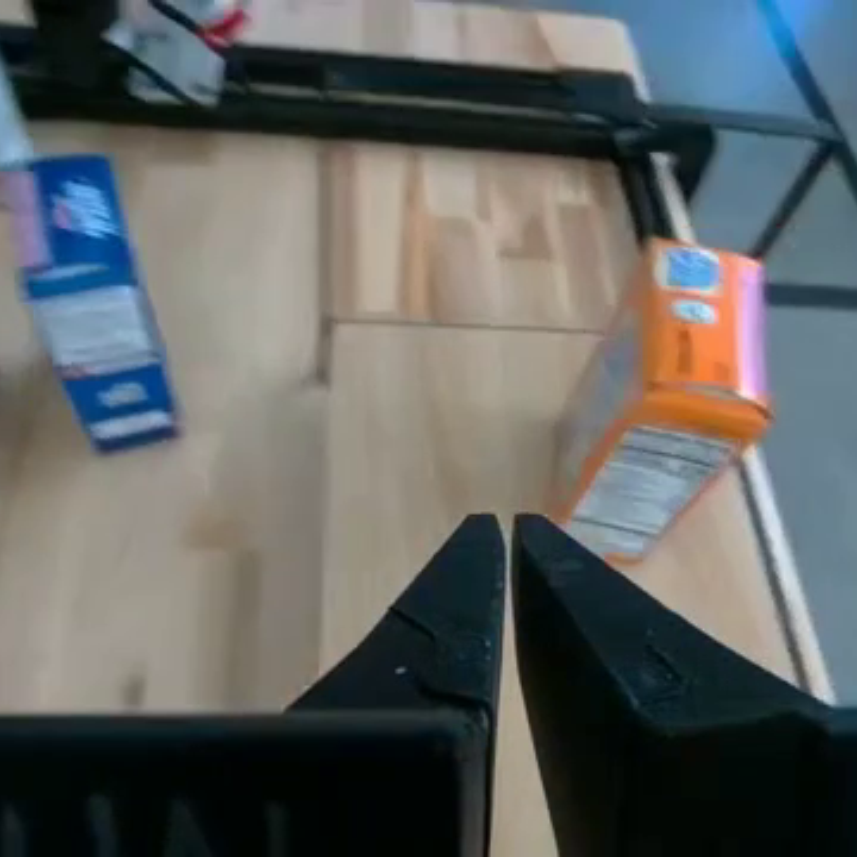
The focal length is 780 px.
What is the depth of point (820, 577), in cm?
129.4
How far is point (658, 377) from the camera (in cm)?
24.7
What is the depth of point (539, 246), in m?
0.501
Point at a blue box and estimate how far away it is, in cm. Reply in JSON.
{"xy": [89, 305], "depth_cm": 29.6}
